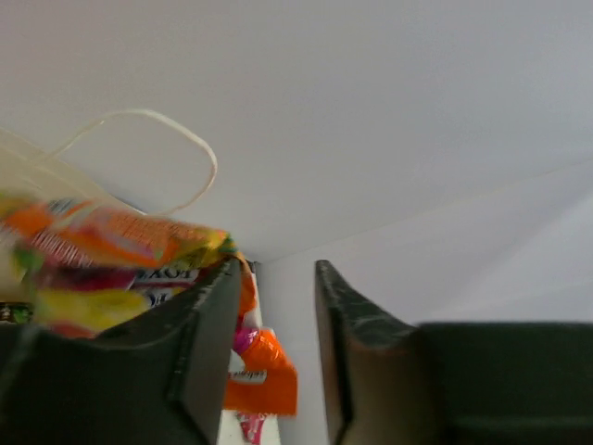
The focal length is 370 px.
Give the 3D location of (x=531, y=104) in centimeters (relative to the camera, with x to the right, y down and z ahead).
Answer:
(39.3, -19.8, 58.5)

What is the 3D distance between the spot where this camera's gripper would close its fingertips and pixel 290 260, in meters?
0.878

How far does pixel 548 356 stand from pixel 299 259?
3.224ft

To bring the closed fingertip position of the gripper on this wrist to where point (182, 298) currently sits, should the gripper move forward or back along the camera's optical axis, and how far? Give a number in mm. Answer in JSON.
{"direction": "back", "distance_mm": 50}

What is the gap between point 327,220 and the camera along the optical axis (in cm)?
85.2

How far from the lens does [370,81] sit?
0.478 metres

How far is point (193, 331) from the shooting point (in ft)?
0.282

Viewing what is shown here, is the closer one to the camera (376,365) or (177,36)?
(376,365)

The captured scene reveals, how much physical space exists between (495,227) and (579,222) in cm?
15.8

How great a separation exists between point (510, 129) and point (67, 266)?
713 millimetres

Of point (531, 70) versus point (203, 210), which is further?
point (203, 210)

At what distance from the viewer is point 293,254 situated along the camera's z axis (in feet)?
3.333

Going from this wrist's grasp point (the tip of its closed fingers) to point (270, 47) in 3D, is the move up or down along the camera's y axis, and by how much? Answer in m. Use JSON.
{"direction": "up", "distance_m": 0.215}

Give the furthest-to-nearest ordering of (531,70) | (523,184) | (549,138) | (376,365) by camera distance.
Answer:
(523,184)
(549,138)
(531,70)
(376,365)

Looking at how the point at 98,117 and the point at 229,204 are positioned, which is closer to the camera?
the point at 98,117

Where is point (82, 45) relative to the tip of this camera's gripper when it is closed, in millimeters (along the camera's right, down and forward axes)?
(-204, -198, 213)

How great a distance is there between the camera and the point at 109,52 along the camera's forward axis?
374 millimetres

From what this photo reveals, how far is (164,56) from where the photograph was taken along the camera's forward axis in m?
0.389

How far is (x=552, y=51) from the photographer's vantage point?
489 mm

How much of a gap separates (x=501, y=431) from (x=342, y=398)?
0.184 ft

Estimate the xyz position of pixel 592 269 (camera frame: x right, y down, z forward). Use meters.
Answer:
(0.615, 0.088, 0.730)

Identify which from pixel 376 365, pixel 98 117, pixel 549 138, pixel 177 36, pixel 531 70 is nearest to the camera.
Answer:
pixel 376 365

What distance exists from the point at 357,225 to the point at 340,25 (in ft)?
1.873

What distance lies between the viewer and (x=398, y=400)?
0.049 metres

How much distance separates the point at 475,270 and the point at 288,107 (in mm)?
596

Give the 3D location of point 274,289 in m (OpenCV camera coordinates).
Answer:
(-0.041, 0.177, 1.016)

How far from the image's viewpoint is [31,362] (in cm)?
3.9
